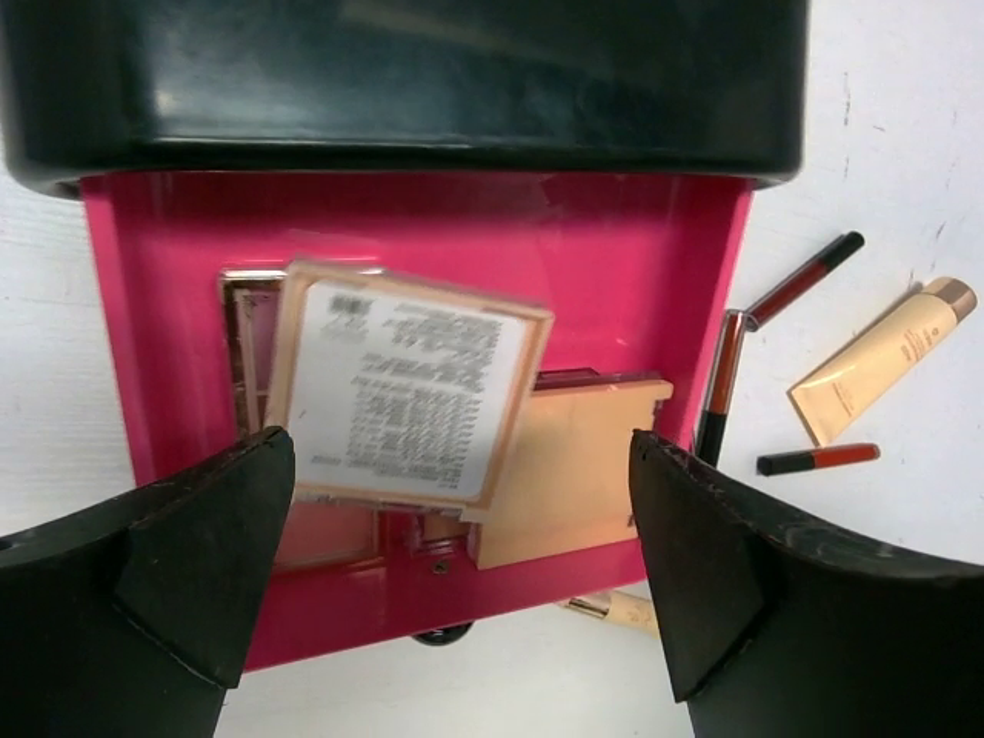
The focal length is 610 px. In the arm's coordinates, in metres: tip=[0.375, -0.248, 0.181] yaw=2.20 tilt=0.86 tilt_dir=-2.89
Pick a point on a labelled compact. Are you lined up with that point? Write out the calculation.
Labelled compact: at (408, 392)
Going straight down, the gripper lands at: (423, 422)
Offset right in the image ≈ -0.004 m
Offset up in the image ≈ 0.009 m
Image right, in the arm's axes = (cos(yaw), sin(yaw)) = (cos(2.20), sin(2.20)) = (-0.589, 0.808)
Image up, in the arm's axes = (-sin(yaw), cos(yaw)) = (-0.808, -0.589)
Move = offset right × image right + offset up × image up = -0.004 × (-0.589, 0.808) + 0.009 × (-0.808, -0.589) = (-0.005, -0.009) m
New position = tip + move = (0.375, -0.248) + (-0.005, -0.009) = (0.370, -0.257) m
Distance to move = √((-0.005)² + (-0.009)²) = 0.010 m
Lined up (within 0.02 m)? 0.010 < 0.02, so yes
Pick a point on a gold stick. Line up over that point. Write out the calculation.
Gold stick: at (623, 612)
Going straight down, the gripper lands at: (423, 422)
Offset right in the image ≈ 0.169 m
Offset up in the image ≈ -0.155 m
Image right, in the arm's axes = (cos(yaw), sin(yaw)) = (cos(2.20), sin(2.20)) = (-0.589, 0.808)
Image up, in the arm's axes = (-sin(yaw), cos(yaw)) = (-0.808, -0.589)
Move = offset right × image right + offset up × image up = 0.169 × (-0.589, 0.808) + (-0.155) × (-0.808, -0.589) = (0.026, 0.228) m
New position = tip + move = (0.375, -0.248) + (0.026, 0.228) = (0.401, -0.020) m
Distance to move = √(0.026² + 0.228²) = 0.229 m
Lined up to begin with (within 0.02 m)? 0.229 ≥ 0.02, so no
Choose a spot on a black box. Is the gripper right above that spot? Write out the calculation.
Black box: at (400, 77)
Going straight down, the gripper lands at: (423, 422)
Offset right in the image ≈ -0.019 m
Offset up in the image ≈ 0.078 m
Image right, in the arm's axes = (cos(yaw), sin(yaw)) = (cos(2.20), sin(2.20)) = (-0.589, 0.808)
Image up, in the arm's axes = (-sin(yaw), cos(yaw)) = (-0.808, -0.589)
Move = offset right × image right + offset up × image up = -0.019 × (-0.589, 0.808) + 0.078 × (-0.808, -0.589) = (-0.052, -0.061) m
New position = tip + move = (0.375, -0.248) + (-0.052, -0.061) = (0.323, -0.309) m
Distance to move = √((-0.052)² + (-0.061)²) = 0.080 m
Lined up (within 0.02 m)? 0.080 ≥ 0.02, so no
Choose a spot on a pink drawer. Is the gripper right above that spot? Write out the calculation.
Pink drawer: at (646, 246)
Going straight down, the gripper lands at: (423, 422)
Offset right in the image ≈ 0.080 m
Offset up in the image ≈ 0.053 m
Image right, in the arm's axes = (cos(yaw), sin(yaw)) = (cos(2.20), sin(2.20)) = (-0.589, 0.808)
Image up, in the arm's axes = (-sin(yaw), cos(yaw)) = (-0.808, -0.589)
Move = offset right × image right + offset up × image up = 0.080 × (-0.589, 0.808) + 0.053 × (-0.808, -0.589) = (-0.090, 0.033) m
New position = tip + move = (0.375, -0.248) + (-0.090, 0.033) = (0.285, -0.215) m
Distance to move = √((-0.090)² + 0.033²) = 0.096 m
Lined up (within 0.02 m)? 0.096 ≥ 0.02, so no
